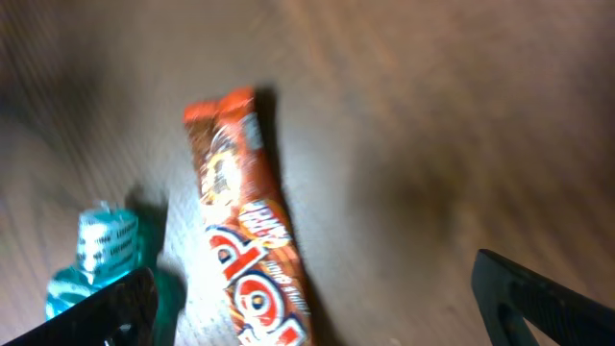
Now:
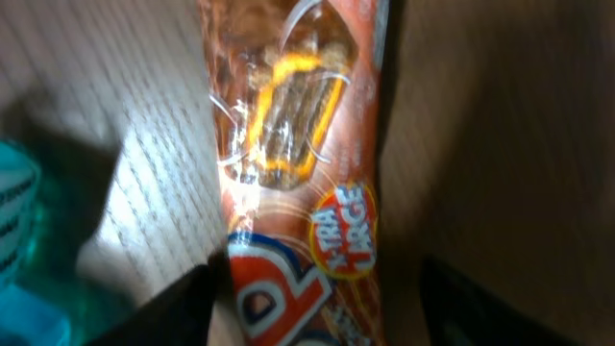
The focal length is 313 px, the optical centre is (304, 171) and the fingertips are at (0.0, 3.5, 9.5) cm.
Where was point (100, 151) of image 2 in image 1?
[161, 209]
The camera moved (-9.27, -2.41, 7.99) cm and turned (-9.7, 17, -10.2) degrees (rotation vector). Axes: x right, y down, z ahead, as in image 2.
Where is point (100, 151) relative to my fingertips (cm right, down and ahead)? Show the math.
In image 1: (161, 209)
Lens distortion: small
Corrected for the turn = (161, 209) rotated by (9.7, -17, 10.2) degrees = (26, 117)
Disparity in x = 26 - 100 = -74 px
Pixels from centre = 26 - 304 = -278 px
Depth = (focal length × move right - pixels from centre × move ahead) / disparity = (313 × (-9.27) - (-278) × 7.99) / (-74) = (-2901.51 - (-2221.22)) / (-74) = -680.29 / (-74) = 9.2 cm
Right of the camera = (x - centre x) × depth / focal length = (100 - 304) × 9.2 / 313 = -6.0 cm
Down from the camera = (y - centre y) × depth / focal length = (151 - 171) × 9.2 / 313 = -0.6 cm
Offset = (right, down, depth) - fingertips = (-6.0, -0.6, 9.2) - (0.0, 3.5, 9.5) = (-6.0, -4.1, -0.3) cm
Between the fingers? no
